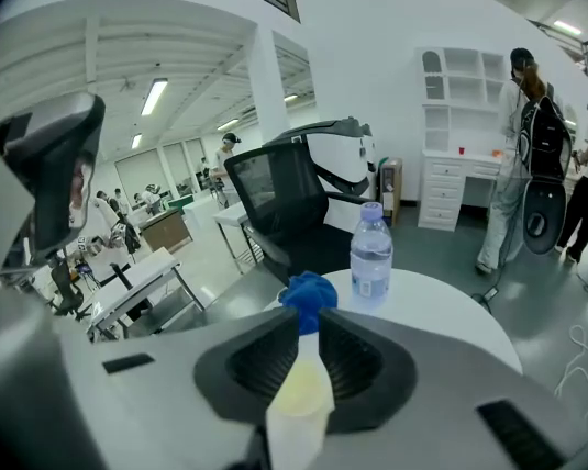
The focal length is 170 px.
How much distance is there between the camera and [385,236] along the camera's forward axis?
0.697 ft

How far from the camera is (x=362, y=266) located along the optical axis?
9.26 inches

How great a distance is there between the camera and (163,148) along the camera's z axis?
420.6cm

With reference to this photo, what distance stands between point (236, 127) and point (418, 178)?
5288 millimetres

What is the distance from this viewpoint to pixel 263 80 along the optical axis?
47.23 inches

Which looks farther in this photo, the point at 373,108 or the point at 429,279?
the point at 373,108

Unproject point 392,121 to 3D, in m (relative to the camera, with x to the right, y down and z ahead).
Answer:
(1.123, -1.307, 1.463)

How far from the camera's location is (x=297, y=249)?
2.782ft

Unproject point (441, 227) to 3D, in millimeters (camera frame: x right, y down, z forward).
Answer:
(1482, -56, 1310)

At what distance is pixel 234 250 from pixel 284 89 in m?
3.692

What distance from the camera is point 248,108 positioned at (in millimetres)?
3901

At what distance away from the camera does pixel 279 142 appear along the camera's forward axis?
1.014 meters

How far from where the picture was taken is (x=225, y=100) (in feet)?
10.580

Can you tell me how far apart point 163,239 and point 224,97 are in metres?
3.376

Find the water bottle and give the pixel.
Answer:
(370,260)

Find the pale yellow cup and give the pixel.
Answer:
(299, 398)

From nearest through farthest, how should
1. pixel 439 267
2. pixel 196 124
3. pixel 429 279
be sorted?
1. pixel 429 279
2. pixel 439 267
3. pixel 196 124

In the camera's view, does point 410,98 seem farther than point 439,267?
Yes

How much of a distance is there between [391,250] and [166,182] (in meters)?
6.499
